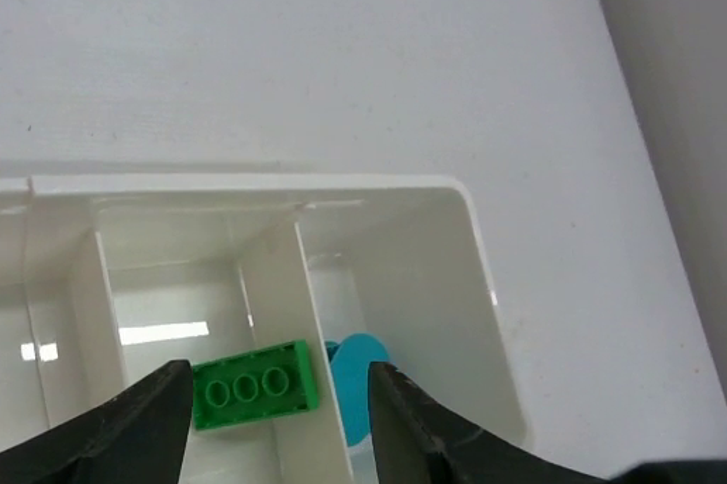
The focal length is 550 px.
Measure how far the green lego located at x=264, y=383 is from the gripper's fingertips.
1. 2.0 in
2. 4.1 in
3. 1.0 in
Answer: 2
